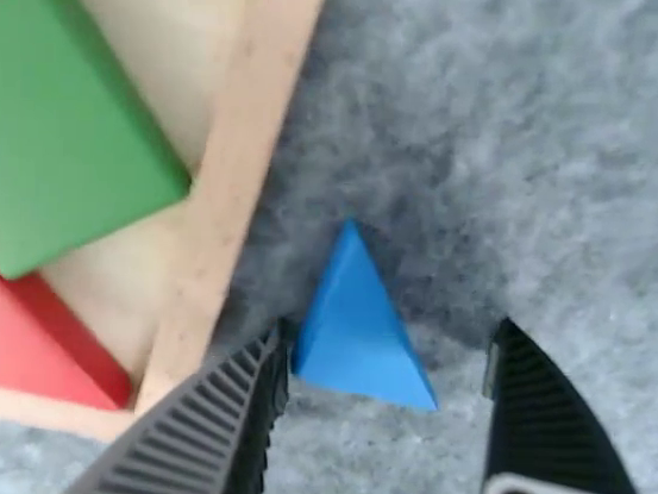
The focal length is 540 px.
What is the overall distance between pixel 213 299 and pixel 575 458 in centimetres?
6.5

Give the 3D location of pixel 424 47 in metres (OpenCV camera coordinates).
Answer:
(0.015, -0.031, 0.084)

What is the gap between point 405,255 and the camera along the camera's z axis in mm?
105

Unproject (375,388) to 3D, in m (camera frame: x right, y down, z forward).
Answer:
(0.009, 0.028, 0.108)

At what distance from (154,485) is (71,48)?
0.061 m

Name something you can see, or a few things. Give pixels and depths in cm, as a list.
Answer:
- tray (244, 152): 8.5 cm
- blue triangle (357, 325): 10.1 cm

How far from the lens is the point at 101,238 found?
9.7 cm

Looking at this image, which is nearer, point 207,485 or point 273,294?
point 207,485

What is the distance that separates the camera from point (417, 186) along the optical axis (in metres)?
0.097

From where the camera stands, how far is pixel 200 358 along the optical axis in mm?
108

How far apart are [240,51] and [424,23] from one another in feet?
0.092

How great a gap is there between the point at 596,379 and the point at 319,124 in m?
0.091

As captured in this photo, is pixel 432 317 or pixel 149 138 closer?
pixel 149 138

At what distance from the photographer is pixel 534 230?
0.104m

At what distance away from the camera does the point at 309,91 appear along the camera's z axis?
87 millimetres

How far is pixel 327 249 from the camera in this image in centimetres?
10.3

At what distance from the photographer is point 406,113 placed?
9.0cm
